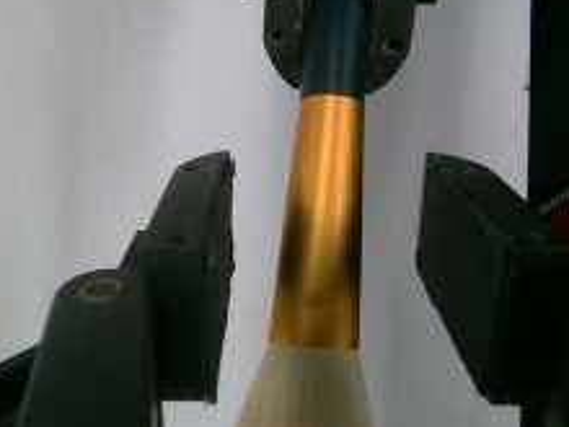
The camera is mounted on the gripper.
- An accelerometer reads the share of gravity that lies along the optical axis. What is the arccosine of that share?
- about 10°
